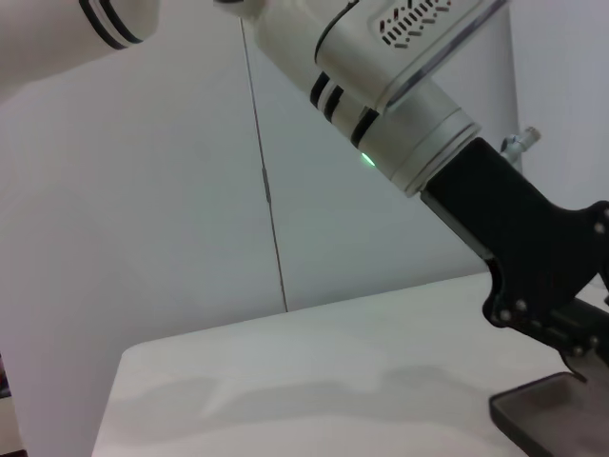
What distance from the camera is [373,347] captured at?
25.20 inches

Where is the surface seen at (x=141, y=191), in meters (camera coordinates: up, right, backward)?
(0.051, -0.223, -0.760)

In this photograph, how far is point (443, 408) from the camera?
1.594ft

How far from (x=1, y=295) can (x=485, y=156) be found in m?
0.671

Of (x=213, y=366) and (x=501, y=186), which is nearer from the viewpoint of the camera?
(x=501, y=186)

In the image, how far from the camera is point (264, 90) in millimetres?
761

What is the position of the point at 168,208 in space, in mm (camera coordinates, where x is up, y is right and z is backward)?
(30, -189, -771)

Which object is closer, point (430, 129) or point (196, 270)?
point (430, 129)

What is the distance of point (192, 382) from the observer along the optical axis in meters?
0.608

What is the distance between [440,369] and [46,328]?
1.719 feet

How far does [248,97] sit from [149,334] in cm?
35.1

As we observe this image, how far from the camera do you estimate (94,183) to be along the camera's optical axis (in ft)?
2.456

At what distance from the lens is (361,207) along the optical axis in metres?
0.816

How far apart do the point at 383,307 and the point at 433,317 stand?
0.087m

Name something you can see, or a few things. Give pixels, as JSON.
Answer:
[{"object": "case", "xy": [547, 419]}]

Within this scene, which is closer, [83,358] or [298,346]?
[298,346]

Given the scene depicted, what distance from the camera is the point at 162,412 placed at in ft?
1.799

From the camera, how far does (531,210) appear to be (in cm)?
33.6
